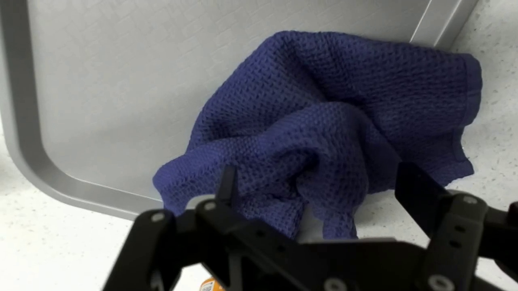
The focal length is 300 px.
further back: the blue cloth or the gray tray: The gray tray.
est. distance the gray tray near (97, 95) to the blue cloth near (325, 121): 0.185 meters.
